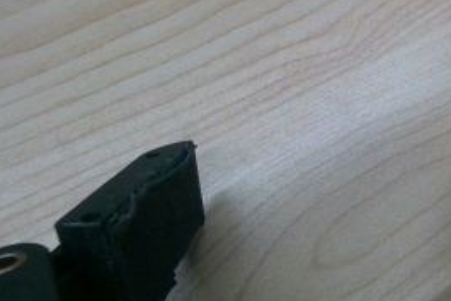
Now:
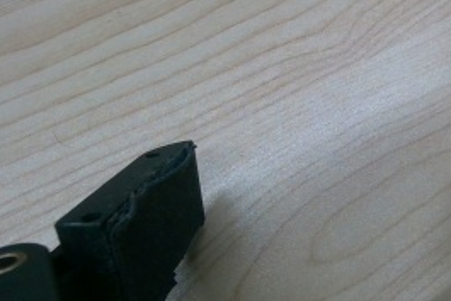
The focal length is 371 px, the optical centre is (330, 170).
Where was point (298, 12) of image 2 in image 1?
[302, 15]
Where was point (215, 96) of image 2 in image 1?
[218, 99]
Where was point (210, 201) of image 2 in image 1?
[211, 204]
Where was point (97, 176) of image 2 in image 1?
[100, 179]
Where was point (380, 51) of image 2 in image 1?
[384, 54]
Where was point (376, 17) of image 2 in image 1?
[380, 20]
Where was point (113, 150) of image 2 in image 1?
[115, 153]
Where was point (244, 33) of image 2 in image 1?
[247, 35]
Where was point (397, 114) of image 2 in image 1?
[401, 118]
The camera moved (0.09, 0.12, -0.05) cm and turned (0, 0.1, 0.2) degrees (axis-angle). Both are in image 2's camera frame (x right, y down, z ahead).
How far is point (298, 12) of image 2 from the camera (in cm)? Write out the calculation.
In image 1: (302, 15)
Lens distortion: small
Corrected for the turn = (302, 15) rotated by (0, -0.1, -0.2) degrees = (301, 15)
Shift in x = 301 − 298 = 3 px, too small to triangulate
Depth ≈ 12.9 cm
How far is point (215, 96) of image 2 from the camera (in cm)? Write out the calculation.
In image 1: (218, 99)
Lens distortion: small
Corrected for the turn = (218, 99) rotated by (0, -0.1, -0.2) degrees = (217, 99)
Shift in y = 99 − 96 = 3 px, too small to triangulate
Depth ≈ 11.5 cm
